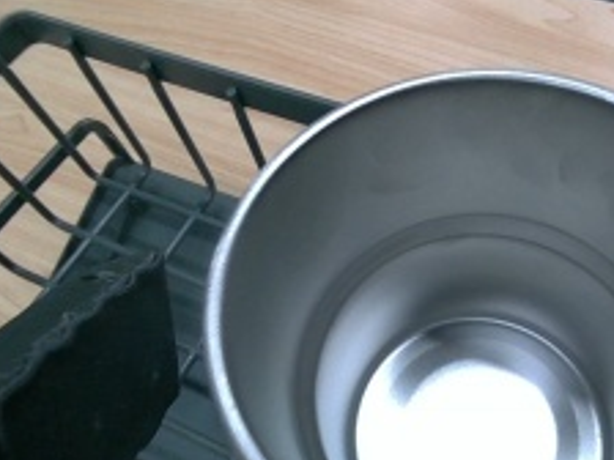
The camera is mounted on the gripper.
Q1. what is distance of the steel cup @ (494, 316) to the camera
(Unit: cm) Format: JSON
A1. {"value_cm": 11.8}

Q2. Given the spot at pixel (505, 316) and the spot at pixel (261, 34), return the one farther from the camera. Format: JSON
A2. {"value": "spot at pixel (261, 34)"}

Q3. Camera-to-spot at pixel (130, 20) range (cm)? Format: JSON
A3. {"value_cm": 35.1}

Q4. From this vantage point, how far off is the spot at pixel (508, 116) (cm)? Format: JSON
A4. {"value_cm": 9.7}

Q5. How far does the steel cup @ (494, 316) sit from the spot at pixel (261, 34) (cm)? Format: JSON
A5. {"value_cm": 24.6}

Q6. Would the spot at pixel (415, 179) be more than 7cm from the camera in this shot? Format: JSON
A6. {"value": true}

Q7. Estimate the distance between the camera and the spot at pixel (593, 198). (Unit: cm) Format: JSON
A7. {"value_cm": 9.6}

